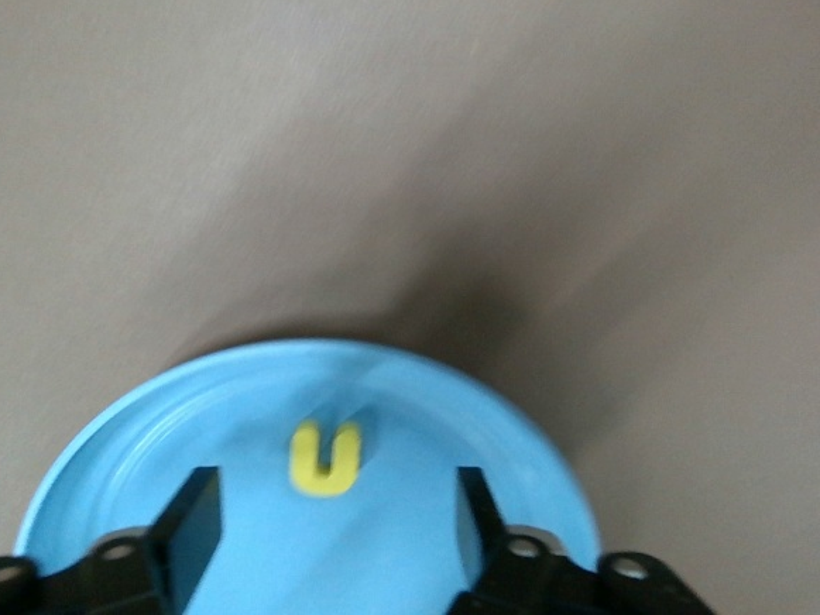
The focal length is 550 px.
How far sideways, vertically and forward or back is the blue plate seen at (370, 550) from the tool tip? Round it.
1 centimeter right, 4 centimeters down, 3 centimeters forward
